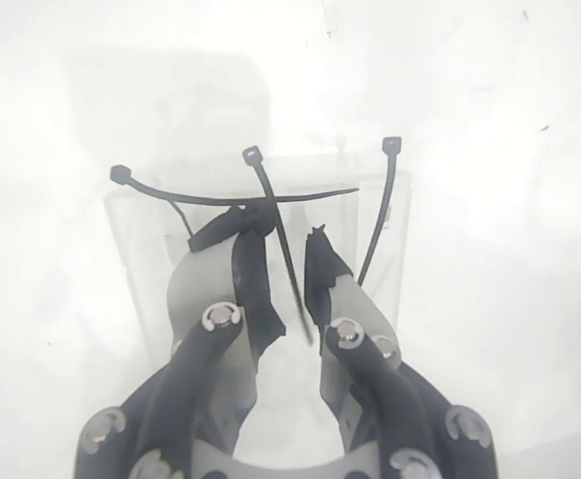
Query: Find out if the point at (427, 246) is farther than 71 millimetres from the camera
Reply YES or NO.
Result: YES
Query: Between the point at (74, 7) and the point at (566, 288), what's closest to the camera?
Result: The point at (74, 7)
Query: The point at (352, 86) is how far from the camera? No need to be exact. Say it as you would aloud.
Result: One hundred thirty-seven millimetres
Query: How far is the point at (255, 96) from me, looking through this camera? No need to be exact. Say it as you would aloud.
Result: One hundred thirty-four millimetres
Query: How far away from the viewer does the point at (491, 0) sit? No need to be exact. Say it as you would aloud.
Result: One hundred thirty-two millimetres
